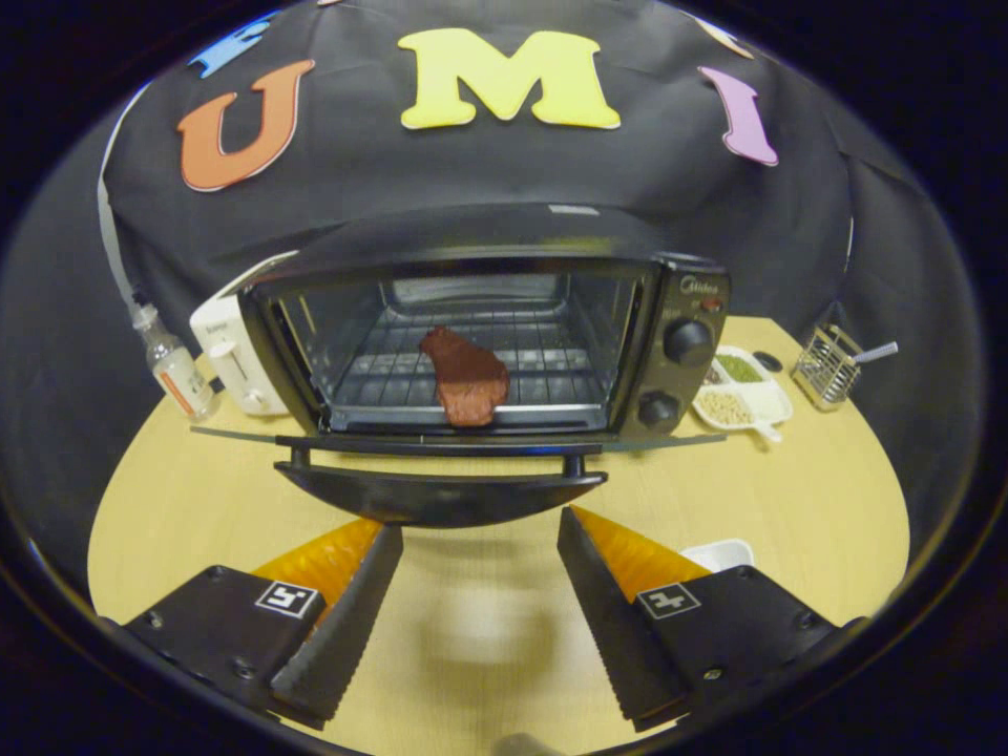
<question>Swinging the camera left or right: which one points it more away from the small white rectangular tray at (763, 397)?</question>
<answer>Left</answer>
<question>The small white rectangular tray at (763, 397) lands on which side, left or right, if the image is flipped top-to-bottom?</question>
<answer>Right</answer>
